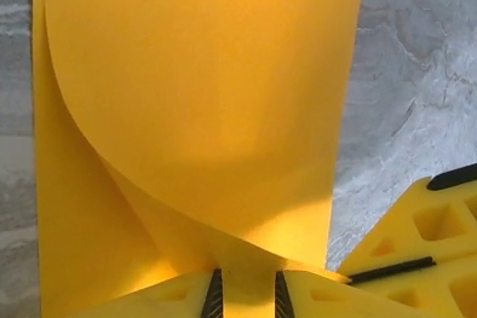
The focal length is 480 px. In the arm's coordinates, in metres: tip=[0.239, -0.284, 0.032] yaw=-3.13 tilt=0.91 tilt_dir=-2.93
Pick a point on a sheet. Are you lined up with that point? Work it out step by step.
Sheet: pixel (200, 9)
Going straight down, the gripper lands at: (193, 268)
Error right in the image ≈ 0.008 m
Error up in the image ≈ 0.054 m
Image right, in the arm's axes = (cos(yaw), sin(yaw)) = (cos(-3.13), sin(-3.13)) = (-1.000, -0.012)
Image up, in the arm's axes = (-sin(yaw), cos(yaw)) = (0.012, -1.000)
Move = error right × image right + error up × image up = 0.008 × (-1.000, -0.012) + 0.054 × (0.012, -1.000) = (-0.007, -0.054) m
Goal = tip + move = (0.239, -0.284) + (-0.007, -0.054) = (0.232, -0.338) m
Distance to move = √((-0.007)² + (-0.054)²) = 0.054 m
Lined up (within 0.02 m)? 0.054 ≥ 0.02, so no
